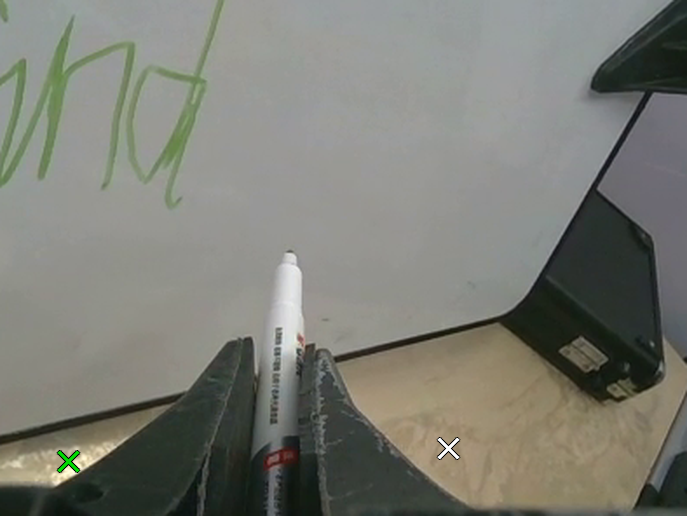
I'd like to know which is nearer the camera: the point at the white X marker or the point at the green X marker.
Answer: The point at the green X marker.
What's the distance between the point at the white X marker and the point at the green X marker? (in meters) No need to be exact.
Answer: 0.25 meters.
